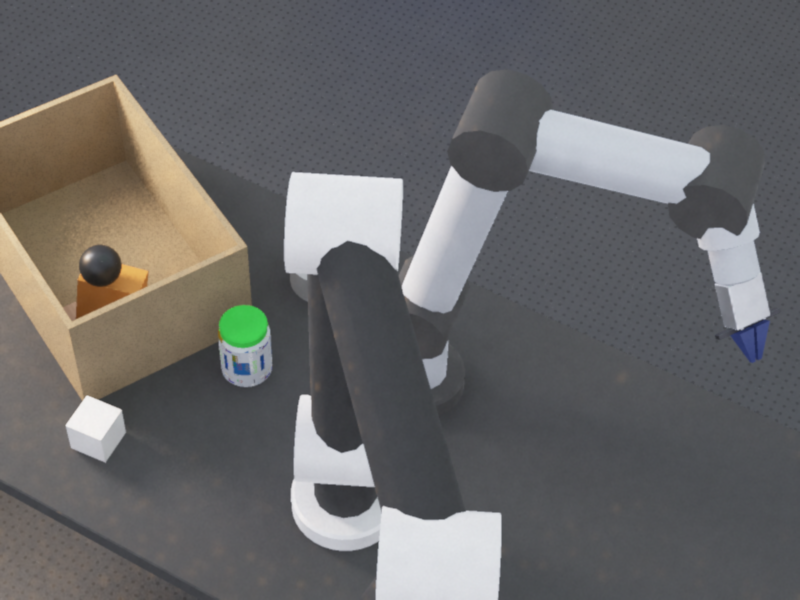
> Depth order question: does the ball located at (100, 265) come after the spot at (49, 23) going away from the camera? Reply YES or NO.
NO
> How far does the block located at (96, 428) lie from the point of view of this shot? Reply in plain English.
I'd say 2.18 metres.
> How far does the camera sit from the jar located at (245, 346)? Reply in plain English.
It's about 2.21 metres away.
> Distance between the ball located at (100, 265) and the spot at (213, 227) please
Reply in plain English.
I get 0.17 metres.
